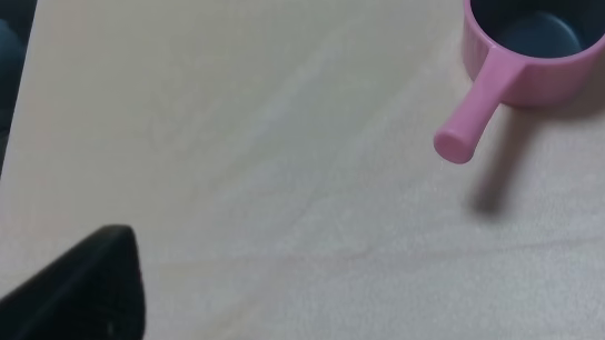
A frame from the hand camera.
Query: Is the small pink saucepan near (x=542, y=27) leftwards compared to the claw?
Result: No
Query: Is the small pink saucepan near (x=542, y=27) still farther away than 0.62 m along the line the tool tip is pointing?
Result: No
